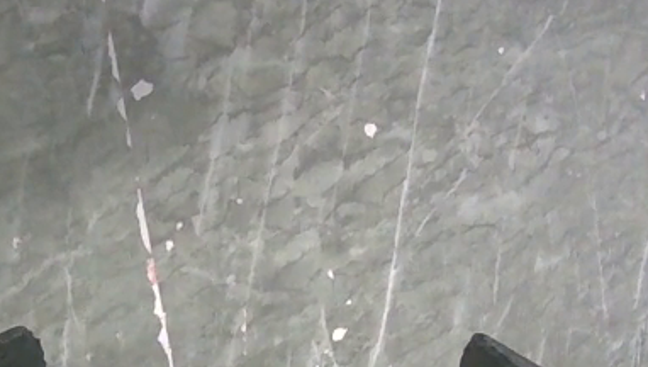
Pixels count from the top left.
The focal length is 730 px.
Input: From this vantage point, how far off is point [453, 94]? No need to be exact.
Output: 38 cm.
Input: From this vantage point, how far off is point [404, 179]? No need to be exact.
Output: 36 cm.
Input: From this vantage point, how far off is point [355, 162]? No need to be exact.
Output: 34 cm.
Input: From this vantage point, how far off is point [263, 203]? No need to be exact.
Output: 31 cm.
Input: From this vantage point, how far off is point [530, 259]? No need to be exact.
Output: 42 cm.
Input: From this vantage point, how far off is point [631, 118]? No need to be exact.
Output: 47 cm.
